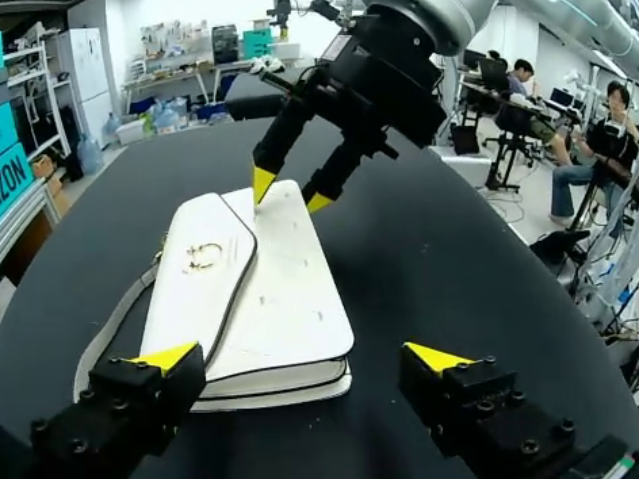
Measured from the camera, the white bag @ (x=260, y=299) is 182mm away.
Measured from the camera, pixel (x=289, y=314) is 172mm away.
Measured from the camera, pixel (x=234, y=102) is 993mm away.
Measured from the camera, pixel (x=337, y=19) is 168mm away.
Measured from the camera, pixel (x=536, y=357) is 191mm away.
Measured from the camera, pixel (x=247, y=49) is 3510mm away.
